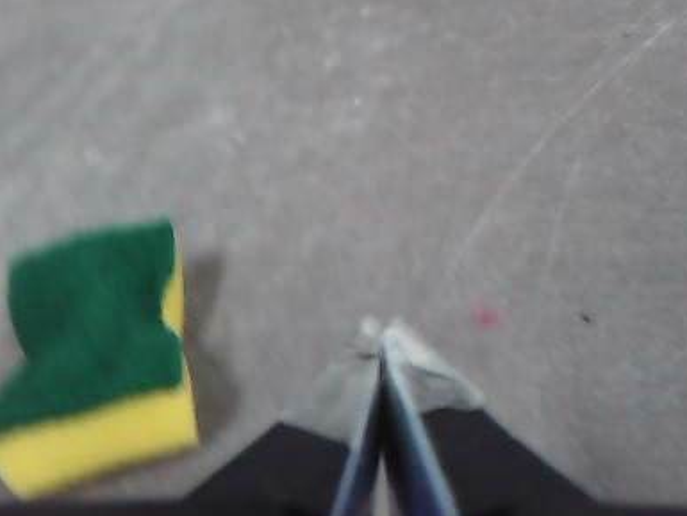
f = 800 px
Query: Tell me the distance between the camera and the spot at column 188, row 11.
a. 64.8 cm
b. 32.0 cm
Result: a. 64.8 cm
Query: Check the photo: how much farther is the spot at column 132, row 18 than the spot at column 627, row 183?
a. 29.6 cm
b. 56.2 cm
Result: a. 29.6 cm
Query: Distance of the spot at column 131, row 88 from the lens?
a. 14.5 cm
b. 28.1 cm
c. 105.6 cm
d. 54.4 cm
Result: d. 54.4 cm
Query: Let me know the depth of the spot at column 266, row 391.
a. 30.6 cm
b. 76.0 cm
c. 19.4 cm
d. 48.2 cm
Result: a. 30.6 cm
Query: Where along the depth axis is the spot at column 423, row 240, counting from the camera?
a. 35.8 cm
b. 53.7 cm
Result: a. 35.8 cm
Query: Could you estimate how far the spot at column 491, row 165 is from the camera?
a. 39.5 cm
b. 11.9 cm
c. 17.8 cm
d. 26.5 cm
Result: a. 39.5 cm
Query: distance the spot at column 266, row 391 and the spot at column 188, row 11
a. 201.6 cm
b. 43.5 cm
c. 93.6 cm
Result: b. 43.5 cm
